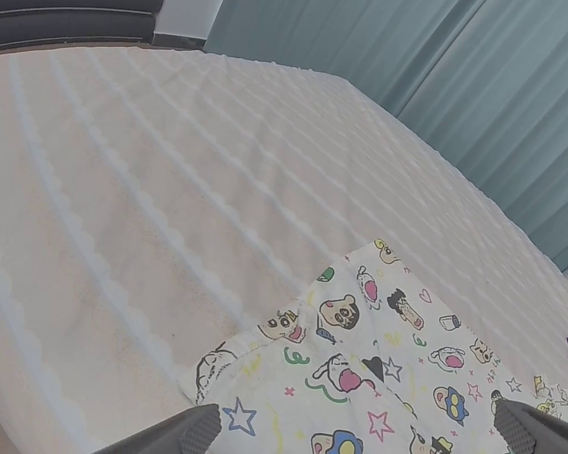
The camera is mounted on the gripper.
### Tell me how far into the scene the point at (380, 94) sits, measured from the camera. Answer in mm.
1529 mm or so.

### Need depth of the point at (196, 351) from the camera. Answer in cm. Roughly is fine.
22 cm, roughly.

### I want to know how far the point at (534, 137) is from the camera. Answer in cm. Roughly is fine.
Looks like 110 cm.

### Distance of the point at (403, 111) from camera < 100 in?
Yes.

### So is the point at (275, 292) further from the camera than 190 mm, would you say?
Yes.

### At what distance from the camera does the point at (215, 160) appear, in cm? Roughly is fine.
Roughly 41 cm.

